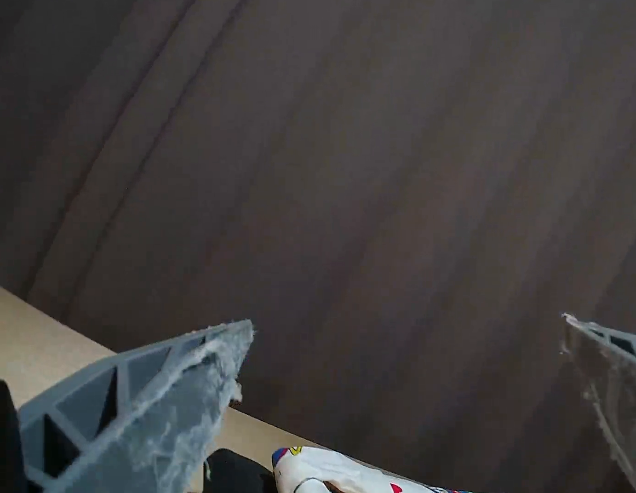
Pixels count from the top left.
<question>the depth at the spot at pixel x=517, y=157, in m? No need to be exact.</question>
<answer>0.93 meters</answer>
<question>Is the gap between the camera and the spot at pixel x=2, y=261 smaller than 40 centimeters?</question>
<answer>no</answer>
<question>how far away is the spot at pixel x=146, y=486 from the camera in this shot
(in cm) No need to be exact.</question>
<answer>8 centimeters</answer>
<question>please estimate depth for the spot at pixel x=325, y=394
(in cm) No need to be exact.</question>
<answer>101 centimeters</answer>
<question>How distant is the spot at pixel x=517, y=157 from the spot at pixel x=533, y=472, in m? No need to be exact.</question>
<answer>0.83 meters</answer>
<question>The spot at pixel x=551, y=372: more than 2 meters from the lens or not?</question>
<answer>no</answer>
